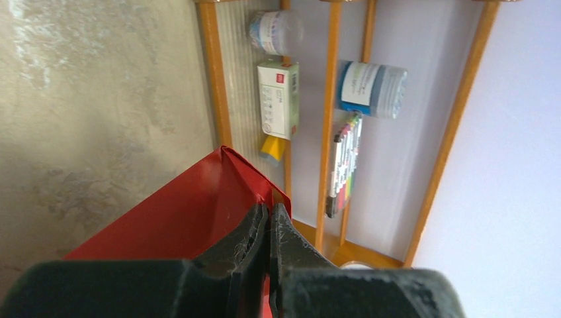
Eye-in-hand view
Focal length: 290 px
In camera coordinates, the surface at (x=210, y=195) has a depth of 161 millimeters.
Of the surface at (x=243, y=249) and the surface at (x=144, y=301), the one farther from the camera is the surface at (x=243, y=249).
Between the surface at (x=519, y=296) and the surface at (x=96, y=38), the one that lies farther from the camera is the surface at (x=519, y=296).
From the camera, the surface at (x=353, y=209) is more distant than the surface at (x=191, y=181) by 415 millimeters.
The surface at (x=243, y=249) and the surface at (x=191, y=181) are 91 millimeters apart.
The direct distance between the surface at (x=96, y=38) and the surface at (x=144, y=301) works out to 288 millimeters.
